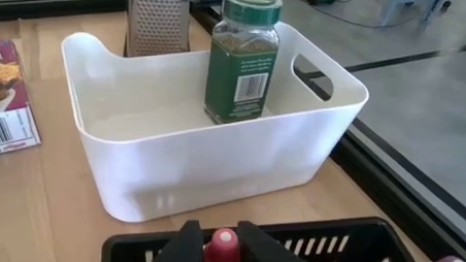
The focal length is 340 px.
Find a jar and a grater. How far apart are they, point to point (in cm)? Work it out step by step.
Jar: pixel (244, 58), depth ≈ 25.8 cm
Grater: pixel (160, 21), depth ≈ 34.2 cm
Gap in the image plane ≈ 10.0 cm
Depth gap = 34.2 - 25.8 = 8.4 cm
Distance = √(gap in the image plane² + depth gap²) = √(10.0² + 8.4²) = 13.1 cm
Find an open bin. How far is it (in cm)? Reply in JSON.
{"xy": [169, 160], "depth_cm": 19.6}
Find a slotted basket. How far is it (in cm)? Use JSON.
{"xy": [345, 249], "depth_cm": 19.2}
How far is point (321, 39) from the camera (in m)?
2.54
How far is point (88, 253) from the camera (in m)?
0.22
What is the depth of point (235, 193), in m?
0.25
